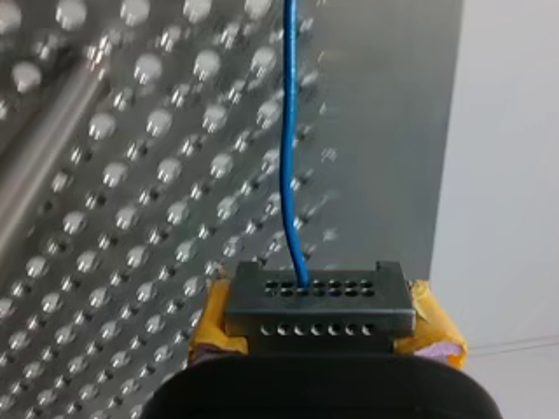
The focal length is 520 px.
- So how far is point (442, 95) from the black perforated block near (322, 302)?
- 119 millimeters
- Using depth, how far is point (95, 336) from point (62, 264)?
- 42 millimeters
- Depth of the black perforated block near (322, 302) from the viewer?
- 117 millimeters
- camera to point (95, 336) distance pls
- 246 millimeters
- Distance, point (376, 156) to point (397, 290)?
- 102 millimeters
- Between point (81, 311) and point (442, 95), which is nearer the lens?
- Point (442, 95)
